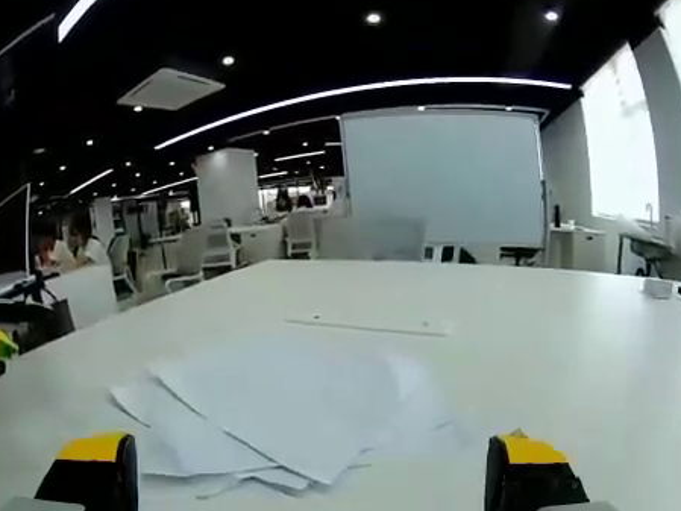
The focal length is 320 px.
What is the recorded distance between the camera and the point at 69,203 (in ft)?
14.324

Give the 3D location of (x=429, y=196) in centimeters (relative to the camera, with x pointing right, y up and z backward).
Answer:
(38.1, 25.7, -131.7)

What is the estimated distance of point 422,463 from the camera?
216 mm

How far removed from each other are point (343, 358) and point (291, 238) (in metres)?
3.478

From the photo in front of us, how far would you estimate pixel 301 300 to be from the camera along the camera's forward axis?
0.700 meters

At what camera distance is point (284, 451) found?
235 millimetres

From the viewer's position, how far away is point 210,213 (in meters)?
4.793

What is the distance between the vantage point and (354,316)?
0.587m

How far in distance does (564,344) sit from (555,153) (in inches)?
206.77

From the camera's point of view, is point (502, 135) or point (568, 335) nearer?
point (568, 335)

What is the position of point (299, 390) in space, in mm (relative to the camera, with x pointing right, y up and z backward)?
(-45, -153, -339)

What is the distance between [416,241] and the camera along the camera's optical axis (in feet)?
3.833

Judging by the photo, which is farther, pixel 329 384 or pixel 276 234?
pixel 276 234

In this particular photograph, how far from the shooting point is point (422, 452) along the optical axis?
229 millimetres

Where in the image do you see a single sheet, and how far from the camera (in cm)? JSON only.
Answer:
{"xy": [296, 402], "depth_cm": 31.3}

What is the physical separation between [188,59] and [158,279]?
227.0cm

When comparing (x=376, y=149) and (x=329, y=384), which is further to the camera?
(x=376, y=149)

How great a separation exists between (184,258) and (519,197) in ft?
7.868
